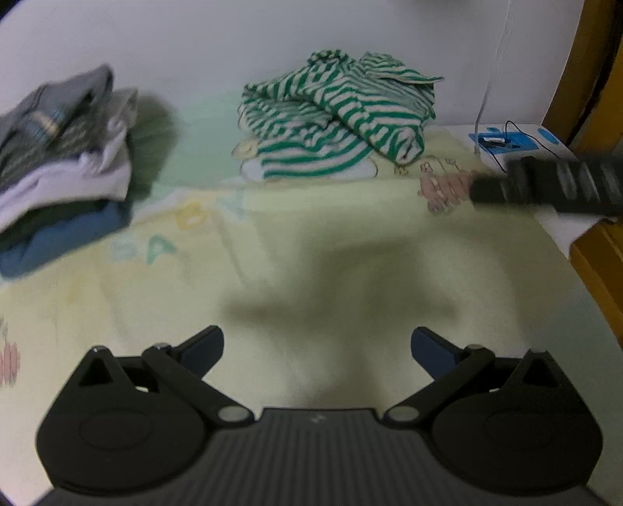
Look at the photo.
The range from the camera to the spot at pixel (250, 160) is 32.4 centimeters.
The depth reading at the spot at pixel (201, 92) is 39.0 centimeters.
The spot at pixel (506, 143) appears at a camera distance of 61.3 centimeters.
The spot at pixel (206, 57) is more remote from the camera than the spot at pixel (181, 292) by 11.6 centimeters.
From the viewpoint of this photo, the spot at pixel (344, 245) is 25.8 centimeters away.
